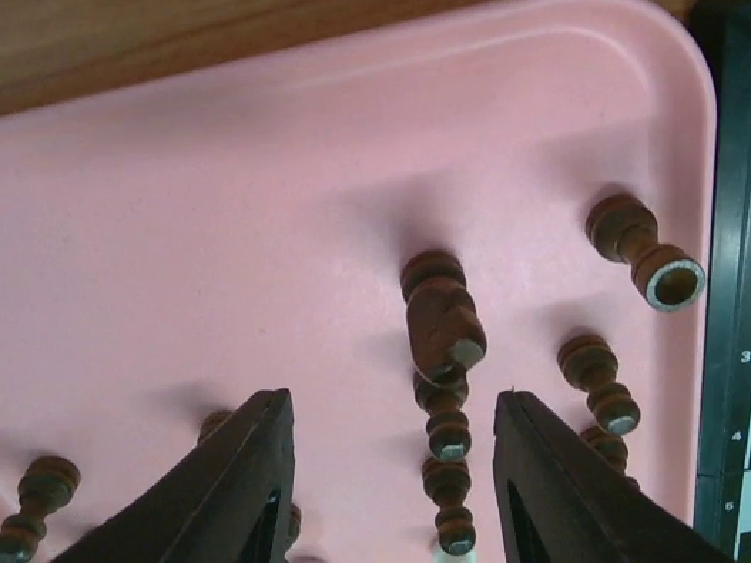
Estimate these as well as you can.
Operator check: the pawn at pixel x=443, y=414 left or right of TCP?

Right

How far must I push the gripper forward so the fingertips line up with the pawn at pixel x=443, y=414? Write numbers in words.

Four centimetres

